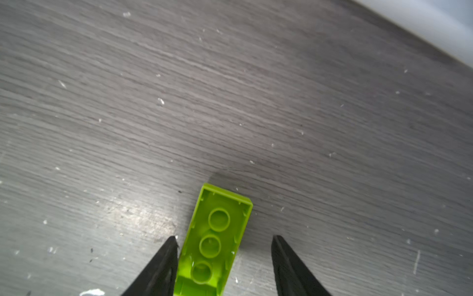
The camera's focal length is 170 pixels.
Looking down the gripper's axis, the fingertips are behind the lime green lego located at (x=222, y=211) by 0.4 in.
